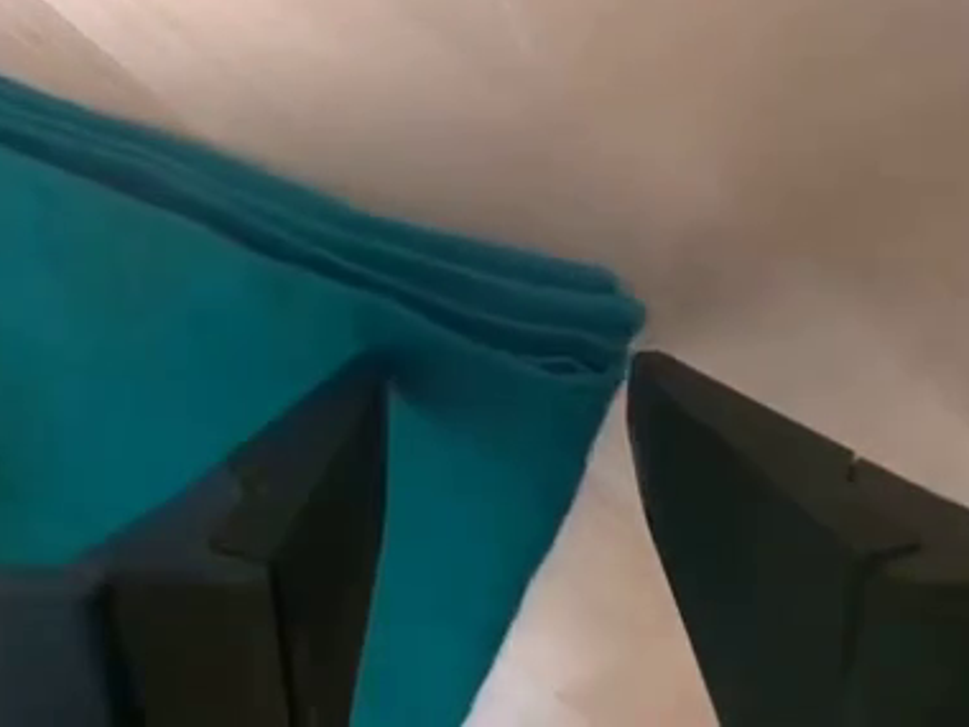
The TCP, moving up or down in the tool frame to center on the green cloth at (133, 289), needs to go 0.3 inches up.
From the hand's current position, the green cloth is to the left.
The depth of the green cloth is 4.9 inches.
